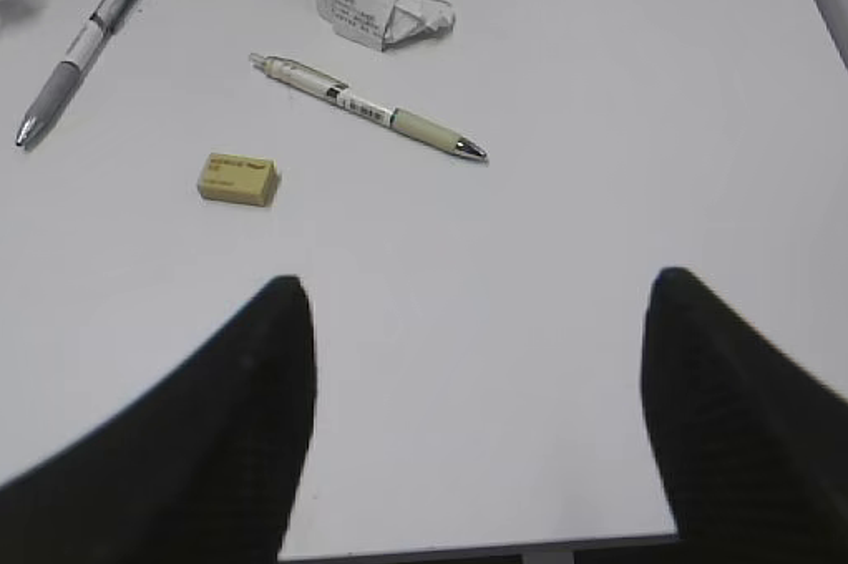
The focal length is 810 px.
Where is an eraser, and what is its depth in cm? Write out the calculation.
Location: (233, 178)
Opposite edges: (202, 175), (276, 184)
Apparent span = sqrt((276 - 202)^2 + (184 - 175)^2) = 75 px
True span: about 3.5 cm
Distance = focal length * true span / apparent span = 810 * 3.5 / 75 = 37.8 cm
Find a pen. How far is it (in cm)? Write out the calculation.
Location: (292, 73)
Opposite edges: (251, 56), (486, 157)
Apparent span = sqrt((486 - 251)^2 + (157 - 56)^2) = 256 px
True span: about 14.6 cm
Distance = focal length * true span / apparent span = 810 * 14.6 / 256 = 46.2 cm
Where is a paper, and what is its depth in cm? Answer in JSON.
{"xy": [369, 10], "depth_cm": 46.1}
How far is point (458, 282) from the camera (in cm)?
38.1
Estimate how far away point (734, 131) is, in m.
0.448
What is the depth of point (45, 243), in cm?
38.2
